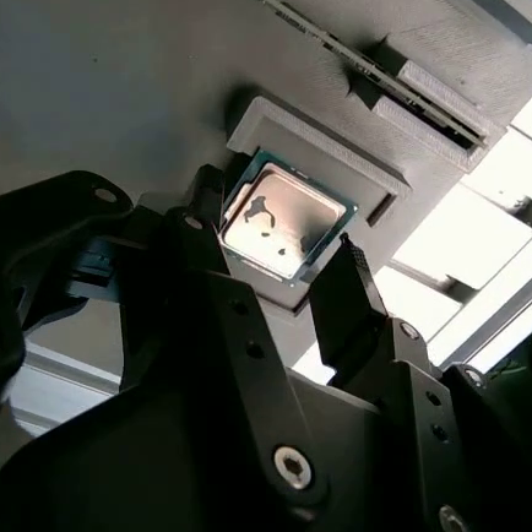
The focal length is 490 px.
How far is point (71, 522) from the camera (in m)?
0.052
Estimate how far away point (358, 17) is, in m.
0.135
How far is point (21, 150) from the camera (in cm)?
15.4
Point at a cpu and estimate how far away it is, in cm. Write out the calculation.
Location: (283, 220)
Edge pixels: (232, 192), (324, 248)
Size in the image = √((324 − 232)² + (248 − 192)²) = 108 px
Actual size ≈ 3.6 cm
Depth = focal length × actual size / size in the image = 490 × 3.6 / 108 = 16.3 cm
